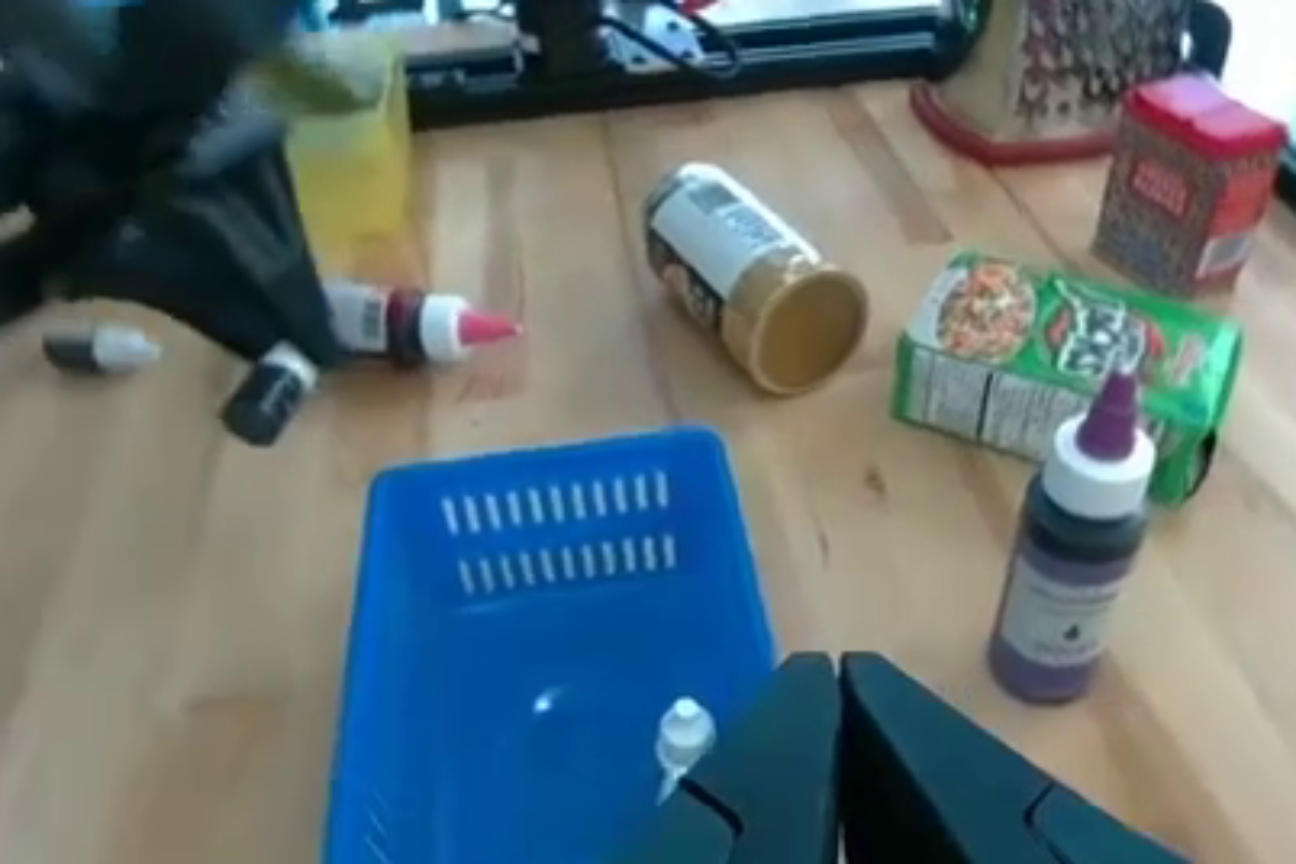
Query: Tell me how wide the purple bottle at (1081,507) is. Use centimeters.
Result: Approximately 3.1 centimeters.
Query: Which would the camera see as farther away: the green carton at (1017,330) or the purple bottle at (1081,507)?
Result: Looks like the green carton.
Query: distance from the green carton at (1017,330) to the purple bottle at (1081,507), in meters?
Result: Somewhere around 0.149 meters.
